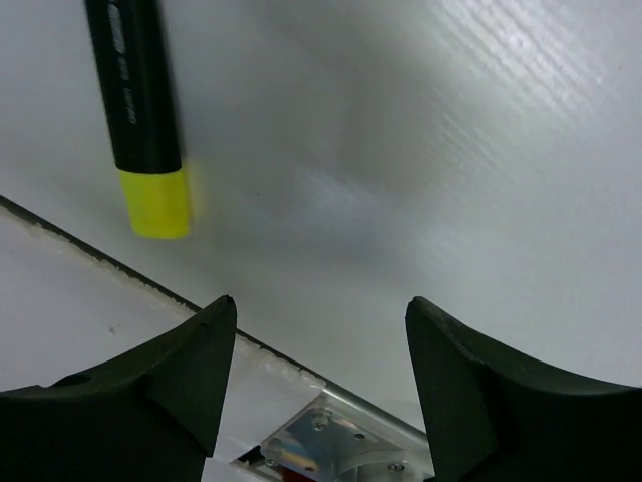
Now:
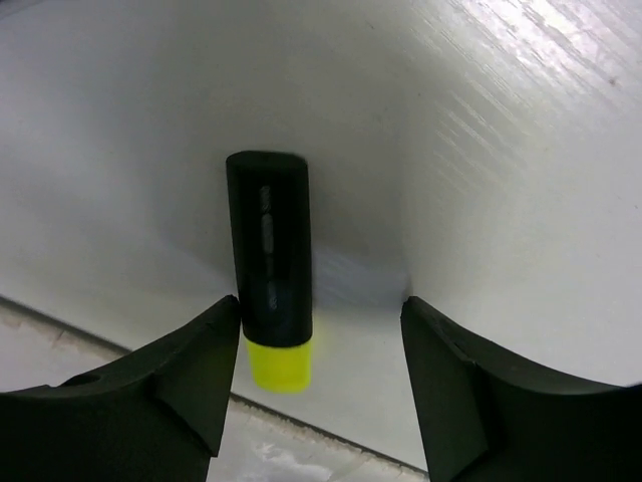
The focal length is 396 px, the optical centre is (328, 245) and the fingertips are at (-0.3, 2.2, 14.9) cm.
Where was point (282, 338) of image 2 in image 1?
[151, 166]
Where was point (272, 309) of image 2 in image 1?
[133, 123]
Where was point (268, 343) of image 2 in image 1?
[137, 171]
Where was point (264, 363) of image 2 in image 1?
[138, 197]
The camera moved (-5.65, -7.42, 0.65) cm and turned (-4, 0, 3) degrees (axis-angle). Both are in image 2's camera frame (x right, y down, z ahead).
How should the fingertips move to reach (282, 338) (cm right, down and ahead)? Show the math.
In image 1: (151, 166)
Lens distortion: small
Without the rotation = (151, 166) rotated by (4, 0, -3) degrees = (144, 146)
Disparity in y = 146 − 338 = -192 px
Pixels from centre = 146 − 245 = -99 px
Depth = (focal length × move down − pixels from centre × move ahead) / disparity = (396 × (-7.42) − (-99) × 0.65) / (-192) = (-2938.32 − (-64.35)) / (-192) = -2873.97 / (-192) = 15.0 cm
Right of the camera = (x − centre x) × depth / focal length = (282 − 328) × 15.0 / 396 = -1.7 cm
Down from the camera = (y − centre y) × depth / focal length = (338 − 245) × 15.0 / 396 = 3.5 cm
From the fingertips = (right, down, depth) − fingertips = (-1.7, 3.5, 15.0) − (-0.3, 2.2, 14.9) = (-1.4, 1.3, 0.1) cm
If I closed now, would that point be between the fingertips? yes
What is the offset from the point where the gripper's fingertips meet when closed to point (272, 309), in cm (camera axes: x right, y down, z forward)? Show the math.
In image 1: (133, 123)
Lens distortion: small
Without the rotation = (133, 123) rotated by (4, 0, -3) degrees = (121, 103)
Disparity in y = 103 − 309 = -206 px
Pixels from centre = 103 − 245 = -142 px
Depth = (focal length × move down − pixels from centre × move ahead) / disparity = (396 × (-7.42) − (-142) × 0.65) / (-206) = (-2938.32 − (-92.3)) / (-206) = -2846.02 / (-206) = 13.8 cm
Right of the camera = (x − centre x) × depth / focal length = (272 − 328) × 13.8 / 396 = -2.0 cm
Down from the camera = (y − centre y) × depth / focal length = (309 − 245) × 13.8 / 396 = 2.2 cm
From the fingertips = (right, down, depth) − fingertips = (-2.0, 2.2, 13.8) − (-0.3, 2.2, 14.9) = (-1.7, 0.0, -1.1) cm
If I closed now, would that point be between the fingertips? yes
